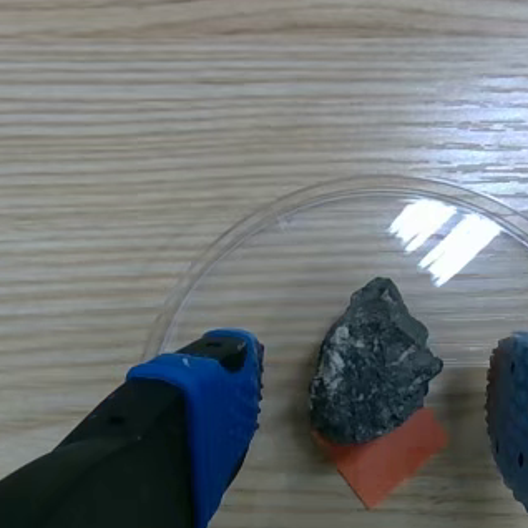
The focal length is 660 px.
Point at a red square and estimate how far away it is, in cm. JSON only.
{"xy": [384, 460], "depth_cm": 12.6}
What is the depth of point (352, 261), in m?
0.129
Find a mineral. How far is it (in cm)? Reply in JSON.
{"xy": [376, 362], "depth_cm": 11.1}
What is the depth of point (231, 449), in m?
0.129
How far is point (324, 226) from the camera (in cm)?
13.0
